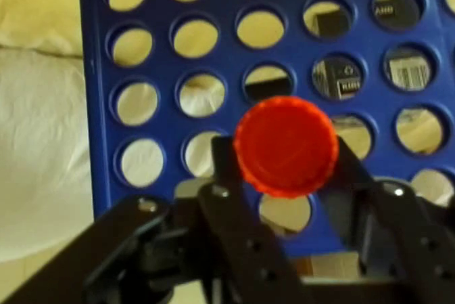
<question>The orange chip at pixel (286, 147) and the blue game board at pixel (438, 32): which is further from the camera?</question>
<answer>The blue game board.</answer>
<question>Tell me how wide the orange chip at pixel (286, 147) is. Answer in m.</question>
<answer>Around 0.033 m.</answer>
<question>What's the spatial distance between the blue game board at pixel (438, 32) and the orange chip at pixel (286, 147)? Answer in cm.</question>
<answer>Around 13.5 cm.</answer>
